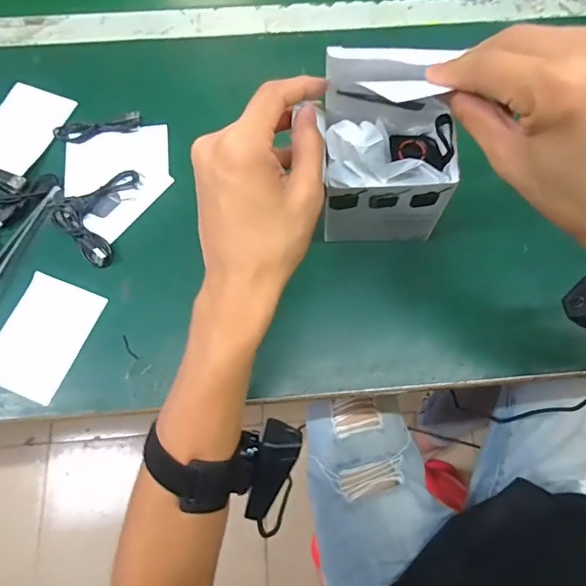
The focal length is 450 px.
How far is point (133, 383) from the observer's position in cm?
40.4

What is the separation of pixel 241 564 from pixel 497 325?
86.8cm

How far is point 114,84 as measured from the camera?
48.5cm

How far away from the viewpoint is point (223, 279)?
0.932ft

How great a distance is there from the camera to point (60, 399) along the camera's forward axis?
400 millimetres

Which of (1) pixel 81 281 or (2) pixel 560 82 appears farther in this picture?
(1) pixel 81 281

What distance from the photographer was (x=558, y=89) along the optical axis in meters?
0.177

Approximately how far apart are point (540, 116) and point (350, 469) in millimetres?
437

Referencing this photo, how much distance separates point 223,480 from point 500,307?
11.54 inches

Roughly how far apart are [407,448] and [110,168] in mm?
448

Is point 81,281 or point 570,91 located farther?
point 81,281

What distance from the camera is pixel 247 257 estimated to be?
27.6 centimetres

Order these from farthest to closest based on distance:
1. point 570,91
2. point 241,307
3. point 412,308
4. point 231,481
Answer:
point 412,308
point 231,481
point 241,307
point 570,91

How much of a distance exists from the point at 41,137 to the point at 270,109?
0.313 meters

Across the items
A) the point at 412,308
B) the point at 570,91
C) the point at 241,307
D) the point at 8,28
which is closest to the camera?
the point at 570,91

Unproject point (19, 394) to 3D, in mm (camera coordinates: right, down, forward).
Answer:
(-225, 84, 401)

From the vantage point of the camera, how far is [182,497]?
0.303 m

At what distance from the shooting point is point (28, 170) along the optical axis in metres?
0.461

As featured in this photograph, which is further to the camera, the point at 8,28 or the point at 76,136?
the point at 8,28

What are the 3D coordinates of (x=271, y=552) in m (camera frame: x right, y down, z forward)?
(-0.042, 0.584, 1.029)

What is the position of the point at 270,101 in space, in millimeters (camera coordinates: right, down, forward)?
(-12, -114, 270)

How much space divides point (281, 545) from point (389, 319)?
787 millimetres

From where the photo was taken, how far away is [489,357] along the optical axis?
0.433 m
